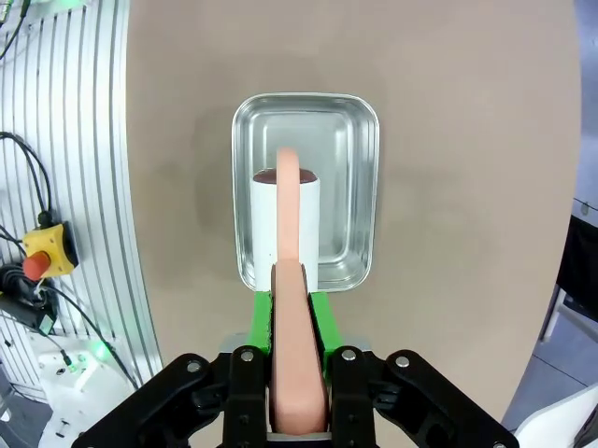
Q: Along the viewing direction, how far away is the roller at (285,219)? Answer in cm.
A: 17.7 cm
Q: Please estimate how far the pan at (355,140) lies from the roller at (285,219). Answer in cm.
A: 18.7 cm
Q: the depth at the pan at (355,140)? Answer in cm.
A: 33.1 cm
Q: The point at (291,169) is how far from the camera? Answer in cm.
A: 17.8 cm
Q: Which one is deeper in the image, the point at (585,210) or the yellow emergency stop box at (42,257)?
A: the point at (585,210)
